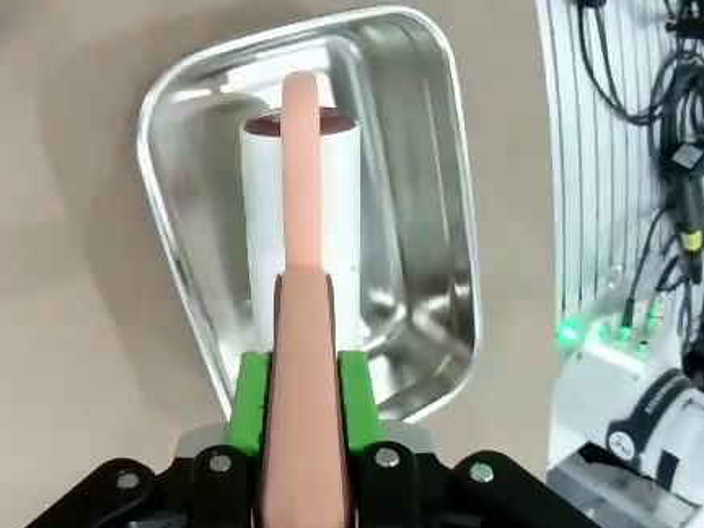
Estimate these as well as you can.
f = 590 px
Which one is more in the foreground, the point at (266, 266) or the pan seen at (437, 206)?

point at (266, 266)

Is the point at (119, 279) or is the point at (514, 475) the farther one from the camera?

point at (119, 279)

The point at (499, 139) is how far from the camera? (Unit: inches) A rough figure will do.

13

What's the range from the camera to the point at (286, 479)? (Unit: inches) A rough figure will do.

4

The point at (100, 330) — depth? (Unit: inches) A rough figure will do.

10

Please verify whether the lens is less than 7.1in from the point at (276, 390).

yes

